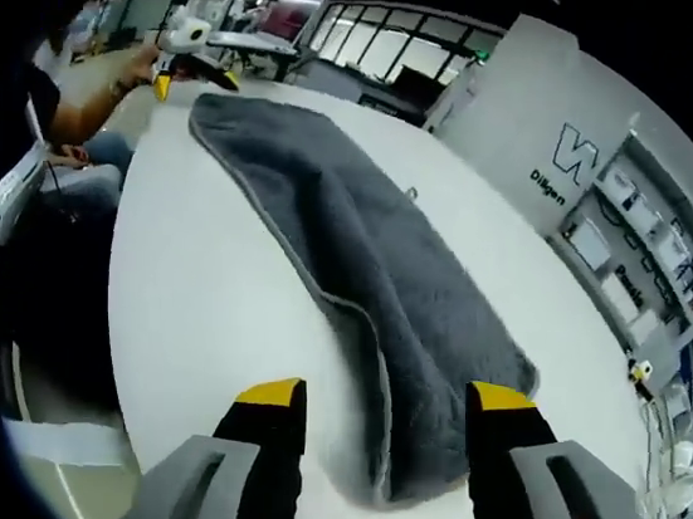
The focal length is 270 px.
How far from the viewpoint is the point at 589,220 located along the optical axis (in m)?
1.47

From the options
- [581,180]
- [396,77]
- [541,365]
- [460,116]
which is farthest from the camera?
[396,77]

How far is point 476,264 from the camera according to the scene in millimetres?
394

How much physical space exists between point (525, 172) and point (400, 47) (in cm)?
342.1

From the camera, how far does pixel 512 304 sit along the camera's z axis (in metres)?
0.36

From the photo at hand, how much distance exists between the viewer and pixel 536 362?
284mm

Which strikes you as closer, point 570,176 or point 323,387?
point 323,387

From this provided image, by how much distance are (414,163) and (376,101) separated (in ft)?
6.92

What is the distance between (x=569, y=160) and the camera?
177.1 centimetres

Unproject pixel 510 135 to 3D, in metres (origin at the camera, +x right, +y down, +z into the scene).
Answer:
(1.648, -1.317, 2.162)

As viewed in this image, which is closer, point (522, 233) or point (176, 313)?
point (176, 313)

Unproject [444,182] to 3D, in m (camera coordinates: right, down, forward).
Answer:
(0.253, -0.203, 0.645)

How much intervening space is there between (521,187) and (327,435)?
288.0cm

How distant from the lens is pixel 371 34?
13.046 ft

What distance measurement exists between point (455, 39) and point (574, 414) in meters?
4.69

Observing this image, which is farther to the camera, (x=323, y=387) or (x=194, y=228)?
(x=194, y=228)

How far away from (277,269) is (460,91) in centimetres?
292.3

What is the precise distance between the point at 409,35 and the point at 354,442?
5351 mm

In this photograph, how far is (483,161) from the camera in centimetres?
244.7

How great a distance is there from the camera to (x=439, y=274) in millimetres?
314

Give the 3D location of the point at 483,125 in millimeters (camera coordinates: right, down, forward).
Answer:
(1420, -1465, 2317)

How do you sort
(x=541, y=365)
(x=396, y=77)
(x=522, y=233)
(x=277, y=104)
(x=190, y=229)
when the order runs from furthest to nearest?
(x=396, y=77) → (x=522, y=233) → (x=277, y=104) → (x=541, y=365) → (x=190, y=229)

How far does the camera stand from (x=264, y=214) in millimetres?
258
